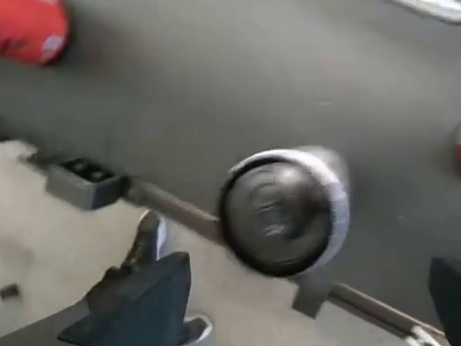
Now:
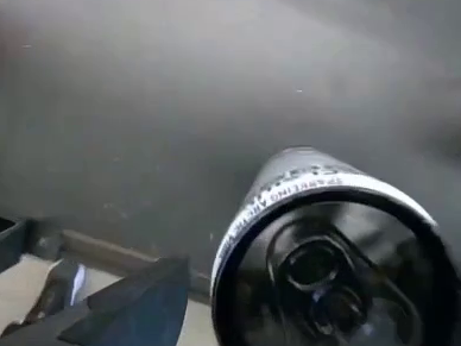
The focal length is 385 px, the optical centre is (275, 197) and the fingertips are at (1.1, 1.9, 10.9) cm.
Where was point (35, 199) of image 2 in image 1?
[130, 161]
